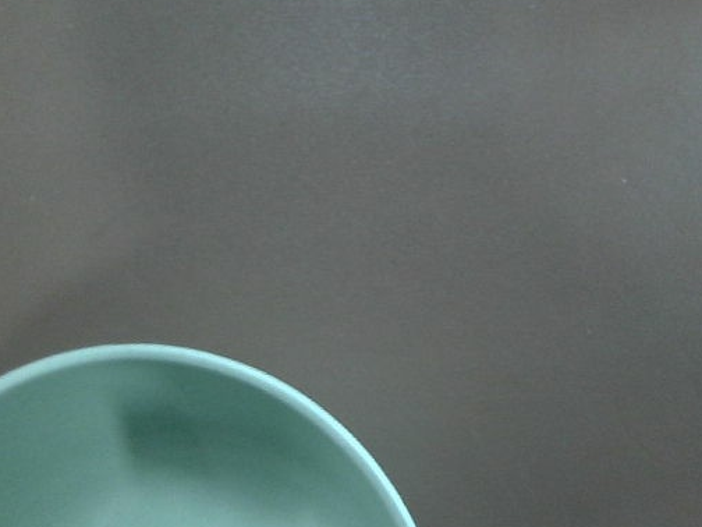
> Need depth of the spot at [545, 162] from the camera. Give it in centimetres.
Estimated at 19.1 cm.
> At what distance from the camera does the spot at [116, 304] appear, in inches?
The spot at [116, 304] sits about 7.7 in away.
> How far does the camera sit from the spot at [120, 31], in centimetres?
Depth: 19.9 cm.
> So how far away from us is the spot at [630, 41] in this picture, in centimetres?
19.2 cm from the camera.
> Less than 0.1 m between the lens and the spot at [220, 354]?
No.
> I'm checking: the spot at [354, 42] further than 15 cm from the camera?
Yes.
